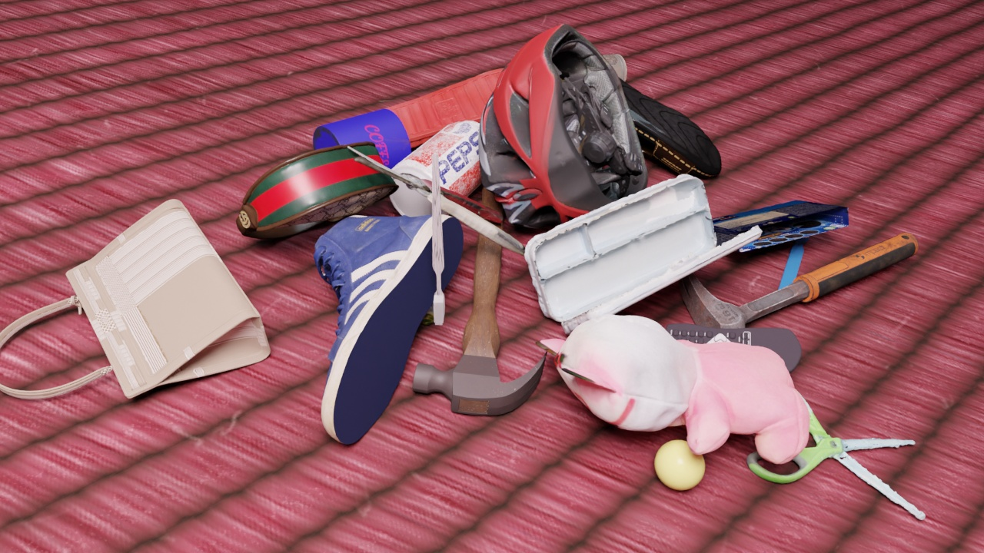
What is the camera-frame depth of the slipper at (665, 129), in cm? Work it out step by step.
Edges: (623, 82), (718, 175)
Real size across the line of sight: about 17.8 cm
Size in the image = sqrt((718 - 623)^2 + (175 - 82)^2) = 133 px
Focal length: about 710 px
Distance = focal length * real size / size in the image = 710 * 17.8 / 133 = 95.0 cm
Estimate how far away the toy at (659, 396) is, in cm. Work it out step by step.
Edges: (539, 346), (809, 413)
Real size across the line of sight: about 22.9 cm
Size in the image = sqrt((809 - 539)^2 + (413 - 346)^2) = 278 px
Distance = focal length * real size / size in the image = 710 * 22.9 / 278 = 58.5 cm
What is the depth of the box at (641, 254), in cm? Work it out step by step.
Edges: (549, 318), (756, 227)
Real size across the line of sight: about 21.5 cm
Size in the image = sqrt((756 - 549)^2 + (318 - 227)^2) = 226 px
Distance = focal length * real size / size in the image = 710 * 21.5 / 226 = 67.5 cm
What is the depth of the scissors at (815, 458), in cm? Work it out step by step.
Edges: (748, 467), (922, 512)
Real size across the line of sight: about 16.0 cm
Size in the image = sqrt((922 - 748)^2 + (512 - 467)^2) = 180 px
Distance = focal length * real size / size in the image = 710 * 16.0 / 180 = 63.1 cm
